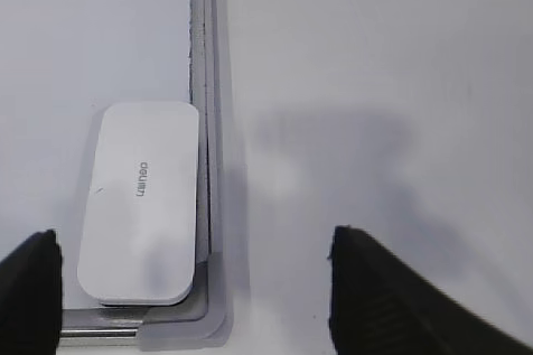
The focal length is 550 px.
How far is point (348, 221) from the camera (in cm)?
33.4
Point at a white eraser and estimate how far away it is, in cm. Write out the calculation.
Location: (137, 255)
Opposite edges: (87, 201), (195, 205)
Apparent size = √((195 − 87)² + (205 − 201)²) = 108 px
Real size ≈ 6.1 cm
Depth = focal length × real size / apparent size = 550 × 6.1 / 108 = 31.1 cm
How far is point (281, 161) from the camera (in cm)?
36.0
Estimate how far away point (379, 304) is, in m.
0.09
